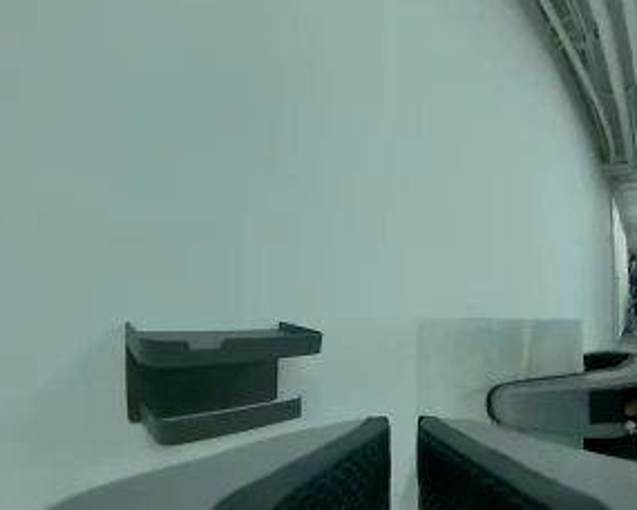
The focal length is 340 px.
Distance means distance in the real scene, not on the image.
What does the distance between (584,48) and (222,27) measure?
86.25 inches

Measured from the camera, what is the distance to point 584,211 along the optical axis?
182.5cm

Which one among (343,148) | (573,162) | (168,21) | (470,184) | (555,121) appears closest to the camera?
(168,21)

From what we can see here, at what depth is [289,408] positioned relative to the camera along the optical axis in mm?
336

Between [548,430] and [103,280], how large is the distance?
36.5cm

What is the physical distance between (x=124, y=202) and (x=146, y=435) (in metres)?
0.228

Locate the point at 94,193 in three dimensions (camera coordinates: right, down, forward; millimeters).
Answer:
(-210, -55, 299)

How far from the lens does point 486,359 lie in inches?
6.68

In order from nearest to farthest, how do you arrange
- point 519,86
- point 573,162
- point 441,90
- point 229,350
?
1. point 229,350
2. point 441,90
3. point 519,86
4. point 573,162

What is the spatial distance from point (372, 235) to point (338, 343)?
0.569 feet

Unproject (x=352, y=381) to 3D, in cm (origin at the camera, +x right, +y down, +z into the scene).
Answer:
(4.6, 19.0, 49.1)

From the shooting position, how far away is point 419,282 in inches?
23.65

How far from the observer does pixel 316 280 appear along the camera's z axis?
0.458 m

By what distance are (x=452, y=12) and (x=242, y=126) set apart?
0.736 meters

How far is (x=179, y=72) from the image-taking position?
34.3 centimetres

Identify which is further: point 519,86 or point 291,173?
point 519,86

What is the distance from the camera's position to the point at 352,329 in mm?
496

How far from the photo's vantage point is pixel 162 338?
265 mm

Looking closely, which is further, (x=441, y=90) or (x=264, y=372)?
(x=441, y=90)

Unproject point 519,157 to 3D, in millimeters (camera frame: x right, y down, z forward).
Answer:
(668, -336, 978)

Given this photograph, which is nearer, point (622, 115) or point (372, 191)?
point (372, 191)

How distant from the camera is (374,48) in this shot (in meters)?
0.535

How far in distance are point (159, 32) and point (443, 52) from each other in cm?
63.6
